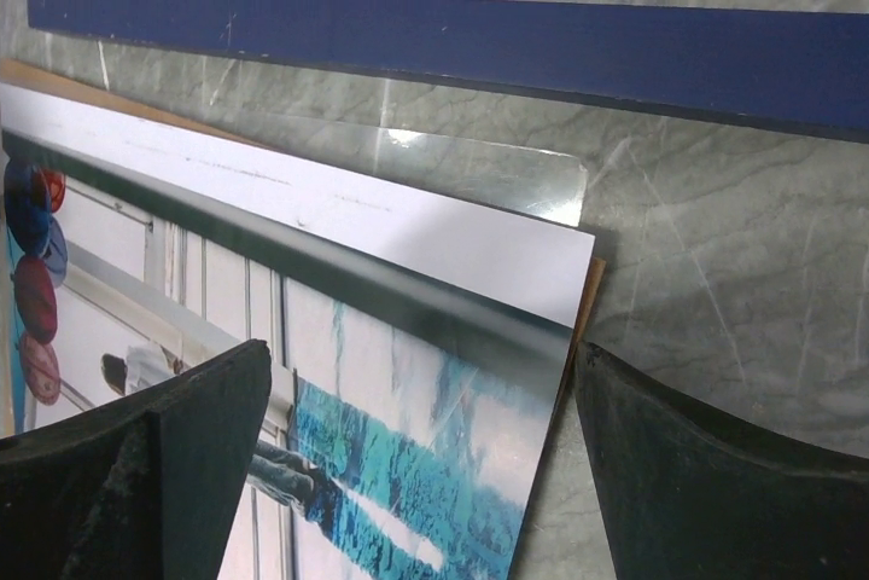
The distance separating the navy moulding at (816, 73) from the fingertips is 11cm.
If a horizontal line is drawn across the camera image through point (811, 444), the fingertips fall above it.
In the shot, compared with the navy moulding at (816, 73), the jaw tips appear lower.
